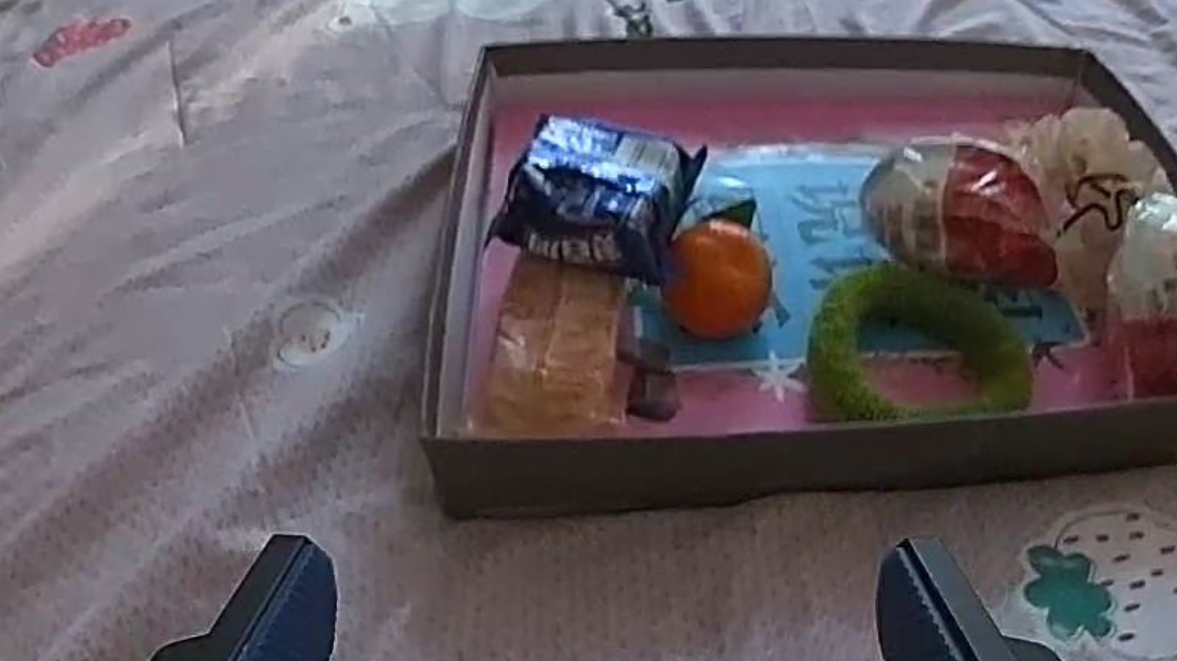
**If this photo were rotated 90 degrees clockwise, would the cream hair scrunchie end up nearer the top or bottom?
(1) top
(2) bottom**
(2) bottom

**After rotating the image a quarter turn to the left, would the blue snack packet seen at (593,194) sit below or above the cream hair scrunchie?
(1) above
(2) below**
(2) below

